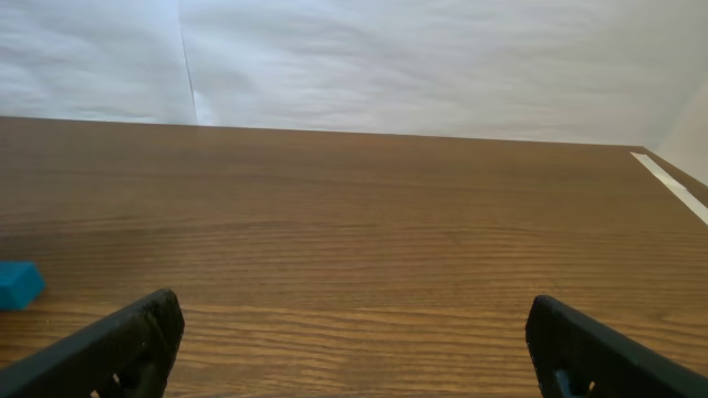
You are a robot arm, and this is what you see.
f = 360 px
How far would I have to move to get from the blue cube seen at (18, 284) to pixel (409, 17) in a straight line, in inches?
21.1 in
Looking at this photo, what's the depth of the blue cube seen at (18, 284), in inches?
11.1 in
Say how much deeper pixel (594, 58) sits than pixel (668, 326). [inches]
9.5 in
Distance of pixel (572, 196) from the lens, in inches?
19.3 in
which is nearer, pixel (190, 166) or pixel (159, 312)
pixel (159, 312)
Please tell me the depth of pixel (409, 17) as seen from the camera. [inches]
20.5 in
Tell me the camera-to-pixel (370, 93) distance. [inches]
23.0 in
